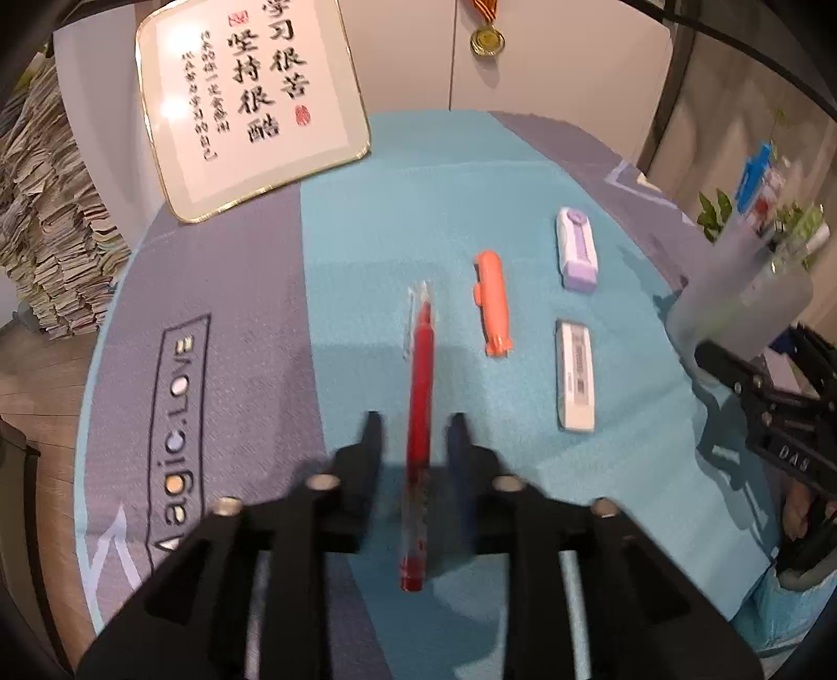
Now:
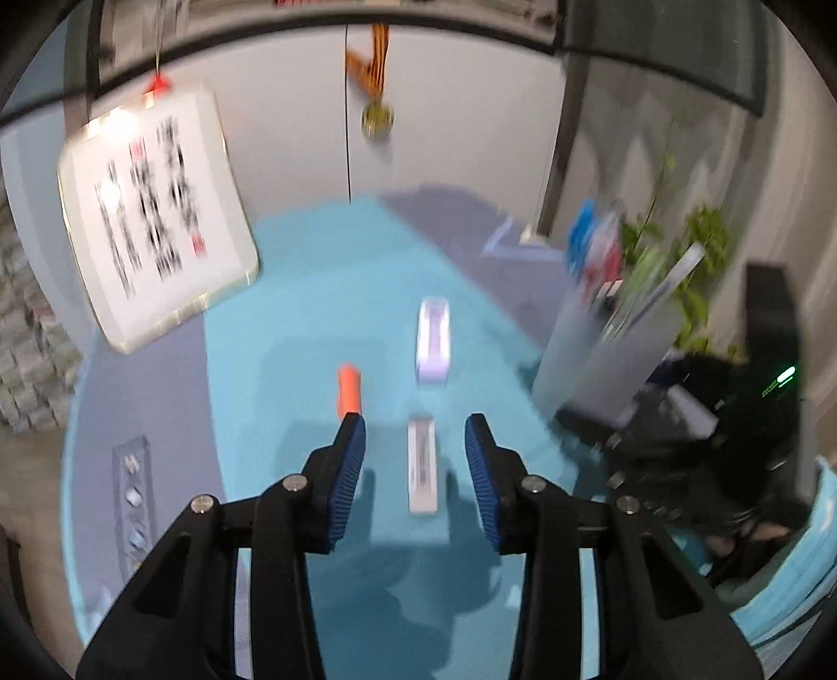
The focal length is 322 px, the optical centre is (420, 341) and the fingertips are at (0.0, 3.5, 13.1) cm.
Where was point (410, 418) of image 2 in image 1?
[560, 320]
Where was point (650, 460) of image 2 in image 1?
[786, 407]
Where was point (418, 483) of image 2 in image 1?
[575, 392]
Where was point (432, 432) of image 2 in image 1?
[588, 339]
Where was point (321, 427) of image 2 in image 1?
[454, 312]
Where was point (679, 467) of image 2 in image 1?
[806, 421]
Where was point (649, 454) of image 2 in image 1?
[784, 402]
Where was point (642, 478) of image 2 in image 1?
[784, 421]
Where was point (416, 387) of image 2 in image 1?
[560, 291]
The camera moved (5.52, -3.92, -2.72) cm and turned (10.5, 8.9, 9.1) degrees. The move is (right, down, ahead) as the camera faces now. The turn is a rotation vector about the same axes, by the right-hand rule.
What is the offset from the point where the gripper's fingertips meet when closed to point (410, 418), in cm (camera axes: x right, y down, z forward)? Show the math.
Match in image 1: (560, 320)
Lens distortion: small
Without the rotation = (560, 320) rotated by (-10.5, -8.9, -9.1) degrees = (504, 362)
Disparity in x = 504 - 410 = 94 px
Pixels from centre = 504 - 420 = 84 px
Depth = (focal length × move right - pixels from centre × move ahead) / disparity = (322 × 5.52 - 84 × (-2.72)) / 94 = (1777.44 - (-228.48)) / 94 = 2005.92 / 94 = 21.3 cm
Right of the camera = (x - centre x) × depth / focal length = (410 - 420) × 21.3 / 322 = -0.7 cm
Down from the camera = (y - centre y) × depth / focal length = (418 - 341) × 21.3 / 322 = 5.1 cm
From the fingertips = (right, down, depth) - fingertips = (-0.7, 5.1, 21.3) - (0.0, 3.5, 13.1) = (-0.7, 1.6, 8.2) cm
Would closing now pinch that exact spot? no
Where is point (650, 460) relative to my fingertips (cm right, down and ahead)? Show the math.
Match in image 1: (786, 407)
Lens distortion: too large to triangulate
Estimated depth ≈ 12.2 cm
Right of the camera ≈ 11.5 cm
Down from the camera ≈ 5.9 cm
From the fingertips = (right, down, depth) - fingertips = (11.5, 5.9, 12.2) - (0.0, 3.5, 13.1) = (11.5, 2.4, -0.9) cm
Would closing now pinch that exact spot? no
